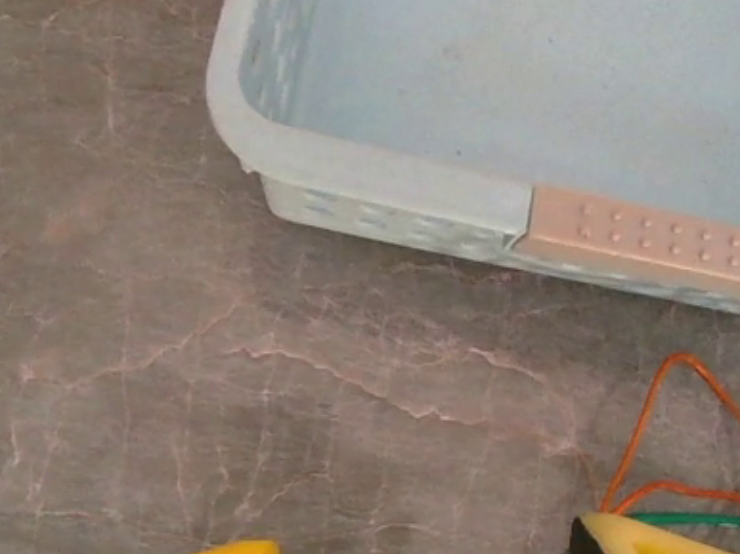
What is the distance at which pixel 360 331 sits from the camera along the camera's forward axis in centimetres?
22.0

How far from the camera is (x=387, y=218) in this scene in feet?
0.63

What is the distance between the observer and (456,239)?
20.1 cm

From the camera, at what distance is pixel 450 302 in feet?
0.74

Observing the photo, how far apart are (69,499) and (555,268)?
5.77 inches

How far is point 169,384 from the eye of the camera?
0.21 meters

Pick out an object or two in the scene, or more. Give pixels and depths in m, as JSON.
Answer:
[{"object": "blue basket", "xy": [387, 193], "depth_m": 0.141}, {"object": "table", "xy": [60, 297], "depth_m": 0.213}]

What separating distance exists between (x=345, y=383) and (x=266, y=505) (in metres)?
0.04

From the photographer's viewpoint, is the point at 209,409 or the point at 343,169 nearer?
the point at 343,169

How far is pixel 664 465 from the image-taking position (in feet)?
0.73

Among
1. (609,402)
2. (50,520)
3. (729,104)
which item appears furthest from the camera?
(729,104)

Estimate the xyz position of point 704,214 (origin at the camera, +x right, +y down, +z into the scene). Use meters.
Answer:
(0.108, -0.020, 0.236)

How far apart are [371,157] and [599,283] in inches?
4.32

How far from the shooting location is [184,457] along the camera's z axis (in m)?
0.21

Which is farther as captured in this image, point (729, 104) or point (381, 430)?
point (729, 104)

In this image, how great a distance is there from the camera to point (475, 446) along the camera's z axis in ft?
0.71

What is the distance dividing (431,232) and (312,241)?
0.04 meters

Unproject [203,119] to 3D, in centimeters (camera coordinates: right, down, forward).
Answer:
(-4.9, -4.7, 22.8)
